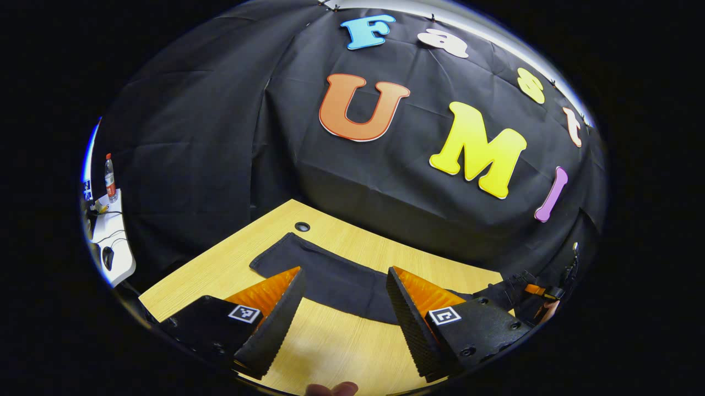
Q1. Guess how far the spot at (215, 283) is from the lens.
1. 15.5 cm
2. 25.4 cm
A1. 2. 25.4 cm

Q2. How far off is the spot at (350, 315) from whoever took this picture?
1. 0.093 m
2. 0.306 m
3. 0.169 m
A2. 2. 0.306 m

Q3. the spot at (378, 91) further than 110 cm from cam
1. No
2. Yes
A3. 1. No

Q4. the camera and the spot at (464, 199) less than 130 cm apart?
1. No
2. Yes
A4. 2. Yes

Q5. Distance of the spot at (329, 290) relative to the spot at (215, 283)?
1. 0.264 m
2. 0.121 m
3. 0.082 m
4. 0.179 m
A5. 1. 0.264 m

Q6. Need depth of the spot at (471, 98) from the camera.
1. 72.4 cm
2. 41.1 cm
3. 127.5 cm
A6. 2. 41.1 cm

